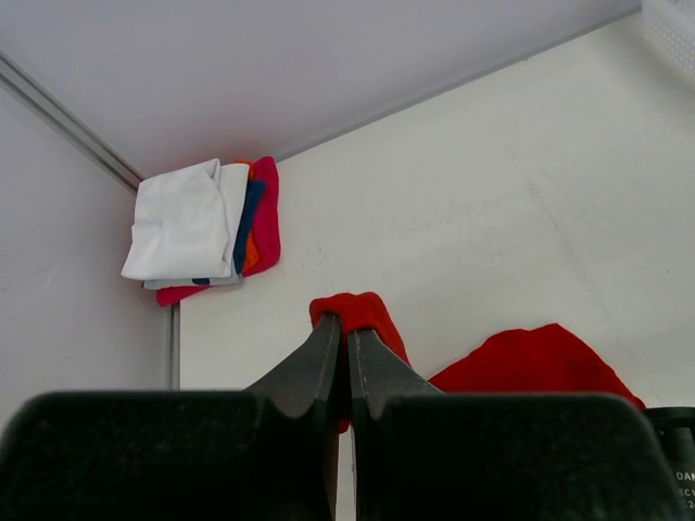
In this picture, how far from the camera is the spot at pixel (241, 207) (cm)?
69
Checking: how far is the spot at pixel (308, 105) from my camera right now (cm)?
76
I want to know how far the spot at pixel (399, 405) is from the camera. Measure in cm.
4
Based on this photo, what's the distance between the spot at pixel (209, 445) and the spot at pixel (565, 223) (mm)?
620
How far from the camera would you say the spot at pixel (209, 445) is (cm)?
3
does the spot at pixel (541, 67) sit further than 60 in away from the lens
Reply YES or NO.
NO
